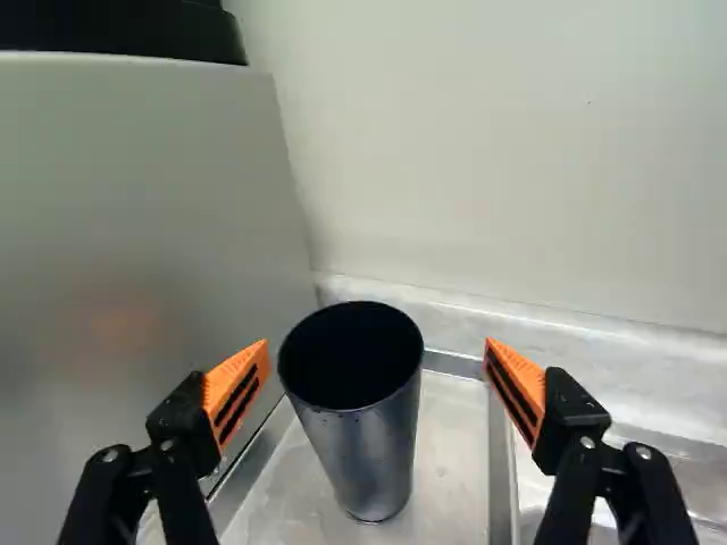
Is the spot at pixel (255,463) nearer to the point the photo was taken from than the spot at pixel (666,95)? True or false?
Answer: False.
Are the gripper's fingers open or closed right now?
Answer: Open
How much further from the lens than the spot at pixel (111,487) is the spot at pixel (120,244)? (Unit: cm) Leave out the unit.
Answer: 5.3
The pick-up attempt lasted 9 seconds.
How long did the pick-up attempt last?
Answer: The pick-up attempt lasted 9 seconds.
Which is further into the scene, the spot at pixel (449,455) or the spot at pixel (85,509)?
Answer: spot at pixel (449,455)
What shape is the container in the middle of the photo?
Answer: A tall, tapered cylinder
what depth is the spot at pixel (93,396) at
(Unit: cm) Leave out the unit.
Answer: 14.0
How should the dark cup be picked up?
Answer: Gently grip both sides, keeping it upright
